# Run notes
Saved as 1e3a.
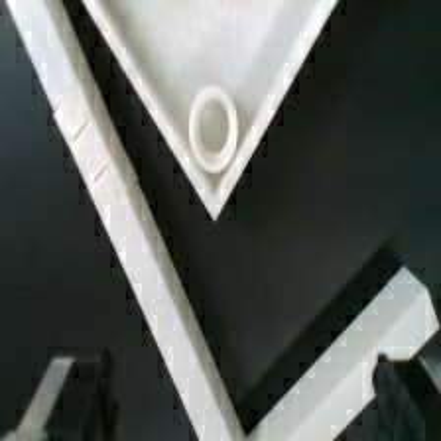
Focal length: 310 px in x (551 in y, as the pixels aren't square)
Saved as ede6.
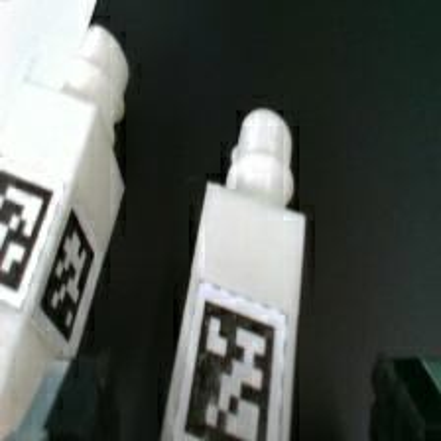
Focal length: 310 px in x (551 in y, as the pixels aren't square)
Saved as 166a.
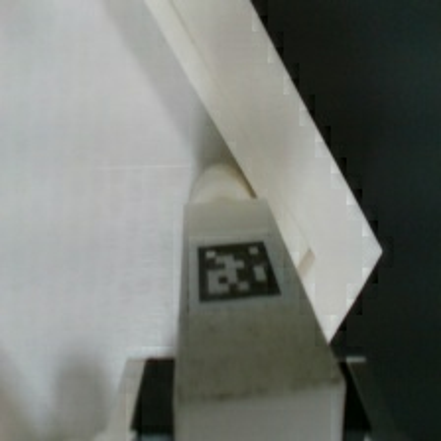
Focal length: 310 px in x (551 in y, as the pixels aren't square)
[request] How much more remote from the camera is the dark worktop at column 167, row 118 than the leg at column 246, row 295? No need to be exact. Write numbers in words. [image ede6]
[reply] Six centimetres.
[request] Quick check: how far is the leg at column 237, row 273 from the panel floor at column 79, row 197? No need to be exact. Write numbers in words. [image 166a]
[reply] Ten centimetres.
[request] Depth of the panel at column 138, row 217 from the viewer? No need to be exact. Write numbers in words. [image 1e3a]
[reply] Twenty-two centimetres.
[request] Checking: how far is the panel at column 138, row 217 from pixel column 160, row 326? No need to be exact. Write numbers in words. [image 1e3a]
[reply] Five centimetres.
